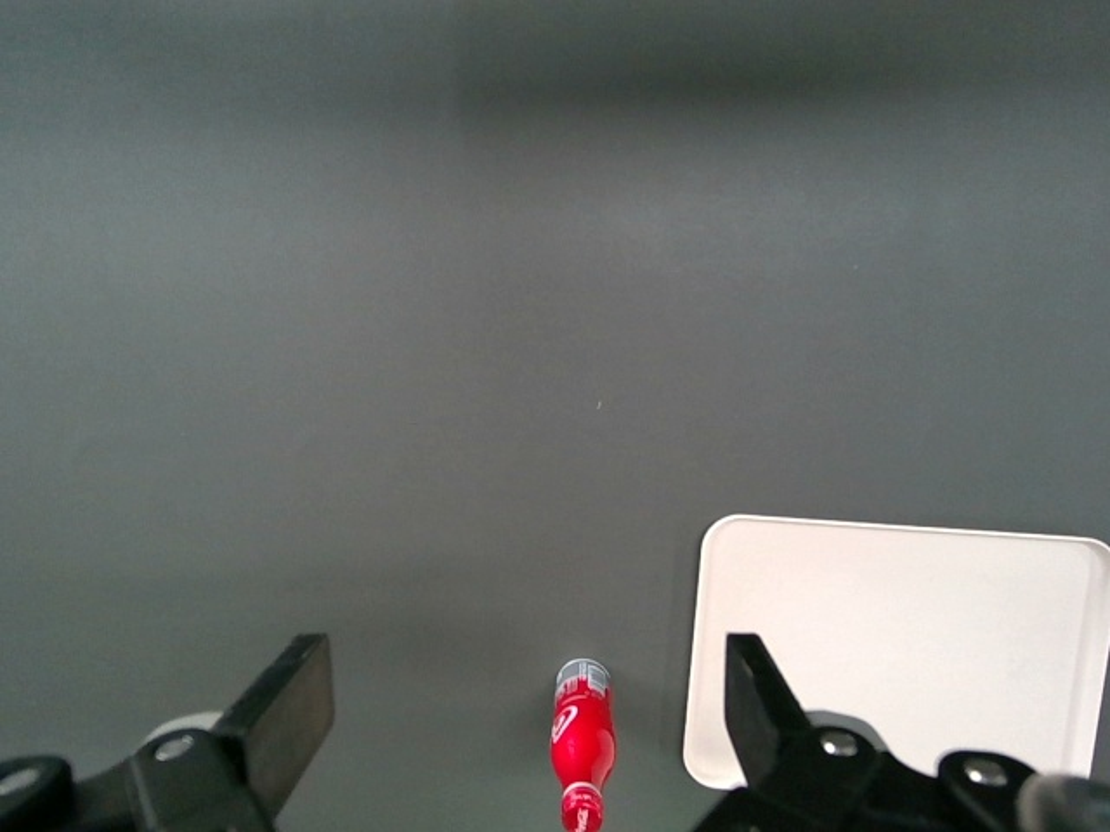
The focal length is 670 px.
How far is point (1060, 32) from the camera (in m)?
0.567
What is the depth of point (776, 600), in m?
0.619
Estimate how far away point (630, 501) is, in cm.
61.4
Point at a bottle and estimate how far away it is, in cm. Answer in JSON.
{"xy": [583, 744], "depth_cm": 51.4}
